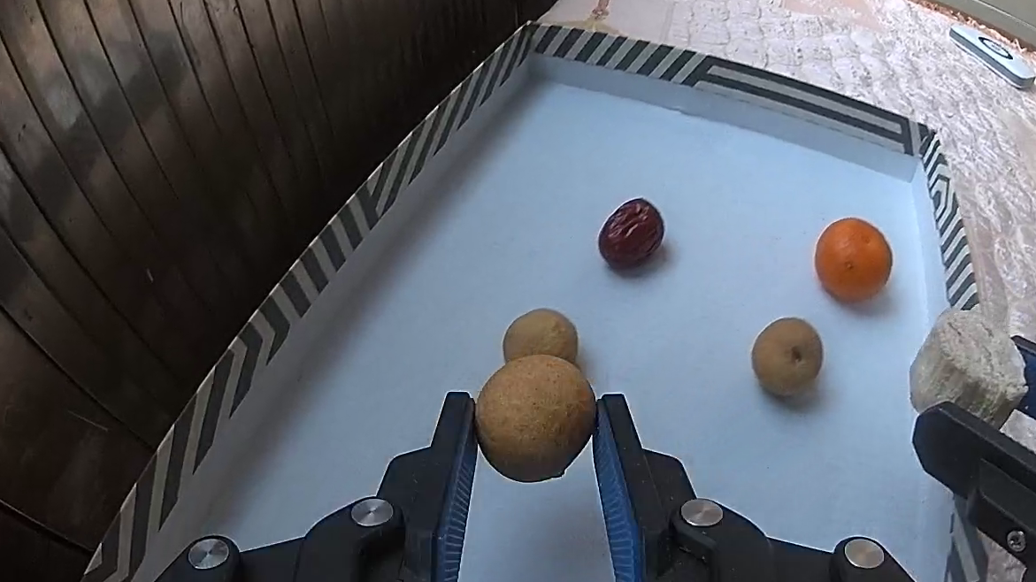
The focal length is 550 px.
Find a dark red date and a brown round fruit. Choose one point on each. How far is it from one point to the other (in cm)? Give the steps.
Dark red date: at (634, 229), depth ≈ 19.1 cm
Brown round fruit: at (536, 409), depth ≈ 10.8 cm
Offset across the image ≈ 5.7 cm
Depth offset = 19.1 - 10.8 = 8.3 cm
Straight-line distance = sqrt(offset across the image^2 + depth offset^2) = sqrt(5.7^2 + 8.3^2) = 10.1 cm
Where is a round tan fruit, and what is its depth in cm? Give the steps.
Location: (541, 333)
Edges: (505, 334), (577, 336)
Span in pixels = sqrt((577 - 505)^2 + (336 - 334)^2) = 72 px
True span ≈ 2.1 cm
Distance = focal length * true span / span in pixels = 550 * 2.1 / 72 = 16.0 cm
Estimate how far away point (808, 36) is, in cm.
34.9
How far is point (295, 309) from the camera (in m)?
0.165
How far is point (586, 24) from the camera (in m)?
0.348
